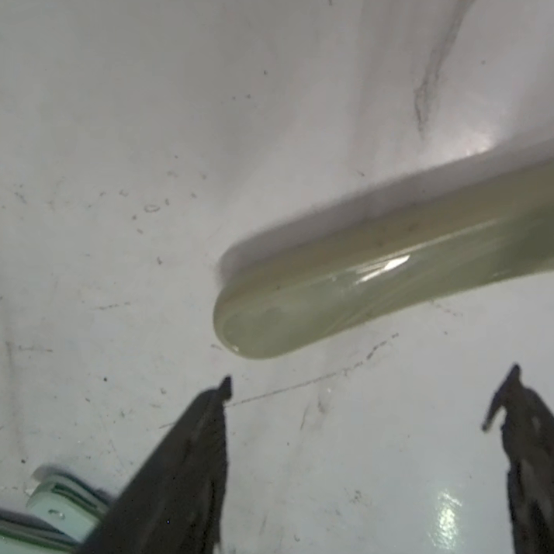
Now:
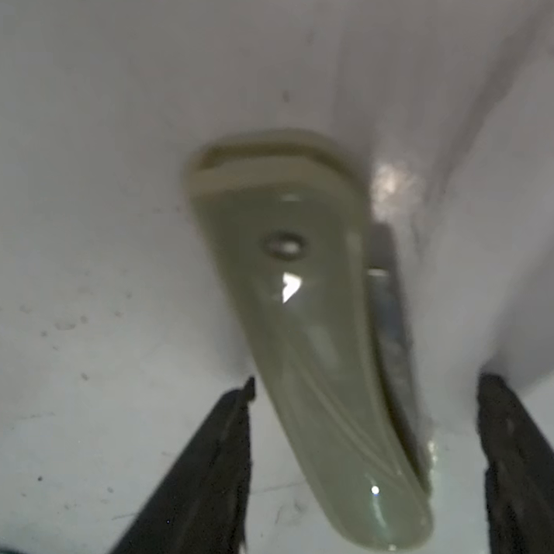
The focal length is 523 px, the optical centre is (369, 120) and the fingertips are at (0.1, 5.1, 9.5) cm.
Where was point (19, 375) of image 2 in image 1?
[107, 262]
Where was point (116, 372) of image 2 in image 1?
[185, 255]
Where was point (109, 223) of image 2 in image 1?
[198, 110]
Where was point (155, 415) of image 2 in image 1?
[209, 302]
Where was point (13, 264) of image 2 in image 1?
[122, 150]
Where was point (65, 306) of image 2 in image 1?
[155, 188]
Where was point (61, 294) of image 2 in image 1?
[153, 176]
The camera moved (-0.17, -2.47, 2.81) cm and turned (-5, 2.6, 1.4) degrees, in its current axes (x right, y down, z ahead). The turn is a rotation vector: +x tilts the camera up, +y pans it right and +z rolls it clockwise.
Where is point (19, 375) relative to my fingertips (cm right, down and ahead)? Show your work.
Same point in image 1: (107, 262)
Lens distortion: small
Corrected for the turn = (107, 262) rotated by (5, -2.6, -1.4) degrees = (85, 223)
Parallax in y = 223 − 375 = -152 px
Pixels from centre = 223 − 120 = 103 px
Depth = (focal length × move down − pixels from centre × move ahead) ÷ parallax = (523 × (-2.47) − 103 × 2.81) ÷ (-152) = (-1291.81 − 289.43) ÷ (-152) = -1581.24 ÷ (-152) = 10.4 cm
Right of the camera ≈ -7.0 cm
Down from the camera ≈ 4.8 cm
Offset = (right, down, depth) − fingertips = (-7.0, 4.8, 10.4) − (0.1, 5.1, 9.5) = (-7.1, -0.3, 0.9) cm
Between the fingers? no
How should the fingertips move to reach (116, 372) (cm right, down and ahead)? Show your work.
Same point in image 1: (185, 255)
Lens distortion: small
Corrected for the turn = (185, 255) rotated by (5, -2.6, -1.4) degrees = (164, 214)
Parallax in y = 214 − 372 = -158 px
Pixels from centre = 214 − 120 = 94 px
Depth = (focal length × move down − pixels from centre × move ahead) ÷ parallax = (523 × (-2.47) − 94 × 2.81) ÷ (-158) = (-1291.81 − 264.14) ÷ (-158) = -1555.95 ÷ (-158) = 9.8 cm
Right of the camera ≈ -4.7 cm
Down from the camera ≈ 4.4 cm
Offset = (right, down, depth) − fingertips = (-4.7, 4.4, 9.8) − (0.1, 5.1, 9.5) = (-4.8, -0.7, 0.3) cm
Between the fingers? maybe
